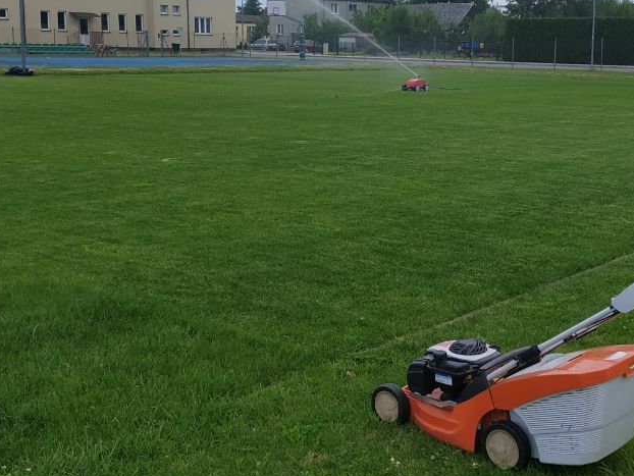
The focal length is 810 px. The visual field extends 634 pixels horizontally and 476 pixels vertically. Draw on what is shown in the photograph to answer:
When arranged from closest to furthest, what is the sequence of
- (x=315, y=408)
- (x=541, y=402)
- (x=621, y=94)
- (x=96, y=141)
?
(x=541, y=402) < (x=315, y=408) < (x=96, y=141) < (x=621, y=94)

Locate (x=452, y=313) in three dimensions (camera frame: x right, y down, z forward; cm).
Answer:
(101, 56, 605)

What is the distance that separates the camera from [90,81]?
117 ft

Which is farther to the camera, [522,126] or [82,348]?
[522,126]

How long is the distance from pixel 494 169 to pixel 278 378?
7.89 metres

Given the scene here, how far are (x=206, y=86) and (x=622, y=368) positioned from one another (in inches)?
1218

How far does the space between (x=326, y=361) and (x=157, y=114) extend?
16441 millimetres

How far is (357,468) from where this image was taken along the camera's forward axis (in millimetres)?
4052

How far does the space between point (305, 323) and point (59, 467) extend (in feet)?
7.24

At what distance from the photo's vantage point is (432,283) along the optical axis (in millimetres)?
6759

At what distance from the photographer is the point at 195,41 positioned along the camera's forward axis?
76381mm

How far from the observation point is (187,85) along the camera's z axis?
33.7 meters

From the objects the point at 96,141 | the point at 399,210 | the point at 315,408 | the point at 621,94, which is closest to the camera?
the point at 315,408

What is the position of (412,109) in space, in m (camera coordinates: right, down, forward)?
(2.70, -3.64, 22.68)

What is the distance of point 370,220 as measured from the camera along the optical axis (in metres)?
9.01

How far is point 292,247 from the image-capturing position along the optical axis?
7973 mm

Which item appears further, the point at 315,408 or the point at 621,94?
the point at 621,94

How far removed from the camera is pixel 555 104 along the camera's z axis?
2452cm

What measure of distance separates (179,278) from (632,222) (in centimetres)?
489

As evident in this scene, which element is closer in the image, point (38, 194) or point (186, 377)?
point (186, 377)

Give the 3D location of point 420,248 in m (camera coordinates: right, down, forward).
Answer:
(1.00, 0.10, 7.82)

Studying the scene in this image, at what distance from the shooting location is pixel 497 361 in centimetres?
421

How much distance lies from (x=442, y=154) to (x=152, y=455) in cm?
1037
